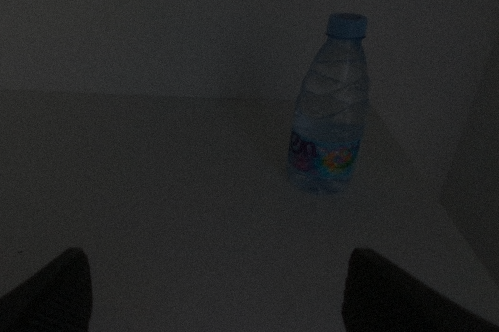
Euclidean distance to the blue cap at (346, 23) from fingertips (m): 0.290
